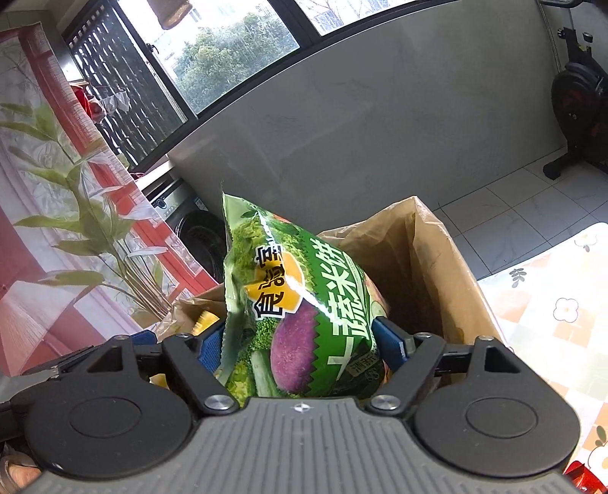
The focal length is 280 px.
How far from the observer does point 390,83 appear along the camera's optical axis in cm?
108.2

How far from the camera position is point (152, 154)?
4.674ft

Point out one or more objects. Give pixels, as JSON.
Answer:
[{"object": "floral tablecloth", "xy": [550, 304]}]

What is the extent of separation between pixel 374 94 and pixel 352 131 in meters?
0.212

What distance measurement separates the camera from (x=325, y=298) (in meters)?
0.105

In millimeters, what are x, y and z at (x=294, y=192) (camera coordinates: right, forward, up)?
(-36, 1414, 299)

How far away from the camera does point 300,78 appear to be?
1104 mm

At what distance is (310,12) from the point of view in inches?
40.25

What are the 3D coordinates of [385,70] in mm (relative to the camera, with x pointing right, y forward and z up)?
(374, 1050, 812)

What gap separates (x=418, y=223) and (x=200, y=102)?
1484 millimetres

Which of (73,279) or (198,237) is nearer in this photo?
(73,279)

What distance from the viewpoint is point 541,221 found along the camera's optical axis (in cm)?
89.0

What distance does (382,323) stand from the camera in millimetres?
113

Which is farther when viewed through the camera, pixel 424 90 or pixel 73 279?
pixel 424 90

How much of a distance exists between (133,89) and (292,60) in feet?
3.195

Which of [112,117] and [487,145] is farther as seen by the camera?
[112,117]

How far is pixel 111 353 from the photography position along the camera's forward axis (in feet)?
0.238

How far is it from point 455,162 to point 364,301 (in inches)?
57.06
